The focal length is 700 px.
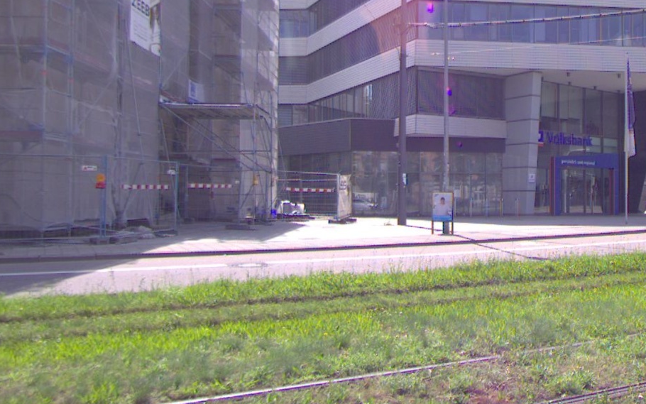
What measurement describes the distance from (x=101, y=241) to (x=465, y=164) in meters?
28.6

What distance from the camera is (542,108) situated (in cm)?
4332

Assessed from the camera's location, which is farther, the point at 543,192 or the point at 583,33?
the point at 543,192

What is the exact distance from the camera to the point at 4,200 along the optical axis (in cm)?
1920

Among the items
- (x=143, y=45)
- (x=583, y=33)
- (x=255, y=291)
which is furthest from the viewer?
(x=583, y=33)

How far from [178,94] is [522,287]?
66.8 ft

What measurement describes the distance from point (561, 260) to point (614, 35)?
31366mm

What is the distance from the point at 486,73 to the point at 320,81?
51.0 ft

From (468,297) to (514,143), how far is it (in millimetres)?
33775

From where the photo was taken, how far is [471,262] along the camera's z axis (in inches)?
474

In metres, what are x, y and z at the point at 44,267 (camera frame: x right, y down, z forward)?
(-4.69, 1.07, 13.49)

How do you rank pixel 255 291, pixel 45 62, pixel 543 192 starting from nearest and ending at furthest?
pixel 255 291 → pixel 45 62 → pixel 543 192

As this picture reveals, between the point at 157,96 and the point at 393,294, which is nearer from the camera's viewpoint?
the point at 393,294

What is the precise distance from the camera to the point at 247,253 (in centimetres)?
1555

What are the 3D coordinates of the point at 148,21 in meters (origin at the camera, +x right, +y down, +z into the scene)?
(-5.40, -5.58, 23.89)

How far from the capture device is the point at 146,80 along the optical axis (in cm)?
2388

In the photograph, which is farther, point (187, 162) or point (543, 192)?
point (543, 192)

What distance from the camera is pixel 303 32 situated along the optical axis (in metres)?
57.0

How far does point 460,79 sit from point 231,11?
1519 centimetres

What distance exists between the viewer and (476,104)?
43.7 metres

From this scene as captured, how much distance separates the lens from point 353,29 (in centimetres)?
4805

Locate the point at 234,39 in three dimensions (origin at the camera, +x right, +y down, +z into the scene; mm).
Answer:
(-3369, -6281, 29157)

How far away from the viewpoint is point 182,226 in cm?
2275
